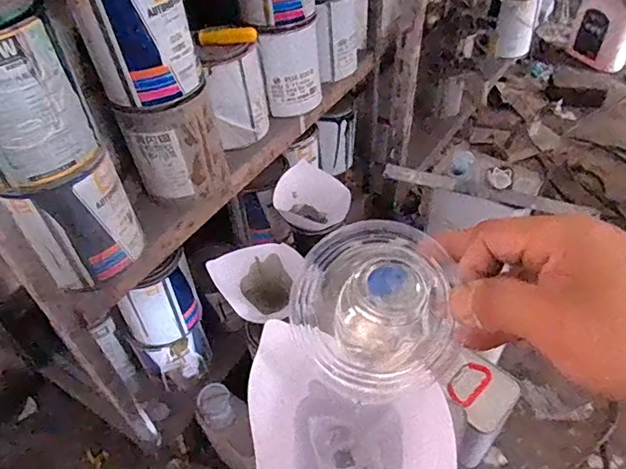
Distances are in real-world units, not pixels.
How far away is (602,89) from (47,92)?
5.534ft

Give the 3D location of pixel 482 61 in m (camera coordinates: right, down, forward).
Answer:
(0.520, -0.530, 1.482)

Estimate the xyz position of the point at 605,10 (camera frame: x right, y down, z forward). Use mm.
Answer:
(1017, -780, 1684)

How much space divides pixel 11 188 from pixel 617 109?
1.720 m

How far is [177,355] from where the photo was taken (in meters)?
0.728

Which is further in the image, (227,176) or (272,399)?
(227,176)

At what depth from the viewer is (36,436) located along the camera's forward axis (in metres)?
0.880

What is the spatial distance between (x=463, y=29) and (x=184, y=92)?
1155mm

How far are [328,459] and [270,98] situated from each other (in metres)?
0.523

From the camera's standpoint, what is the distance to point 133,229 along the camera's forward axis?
51.9 cm

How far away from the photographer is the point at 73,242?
46.7cm

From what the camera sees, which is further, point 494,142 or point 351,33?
point 494,142

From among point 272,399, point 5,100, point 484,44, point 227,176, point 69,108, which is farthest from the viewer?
point 484,44

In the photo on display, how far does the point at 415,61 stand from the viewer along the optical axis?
907mm

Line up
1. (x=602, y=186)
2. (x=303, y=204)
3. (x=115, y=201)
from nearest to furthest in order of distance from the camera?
(x=115, y=201), (x=303, y=204), (x=602, y=186)

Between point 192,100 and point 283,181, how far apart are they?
24.7 centimetres

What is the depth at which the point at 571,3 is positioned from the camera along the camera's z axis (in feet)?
6.958

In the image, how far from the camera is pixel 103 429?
33.69 inches

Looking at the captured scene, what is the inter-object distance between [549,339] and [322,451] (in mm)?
175

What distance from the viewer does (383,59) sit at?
0.909 meters

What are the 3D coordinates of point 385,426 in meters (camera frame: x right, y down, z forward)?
(0.048, 0.127, 0.320)

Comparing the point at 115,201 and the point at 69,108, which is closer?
the point at 69,108

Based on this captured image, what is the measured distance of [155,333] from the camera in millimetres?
693
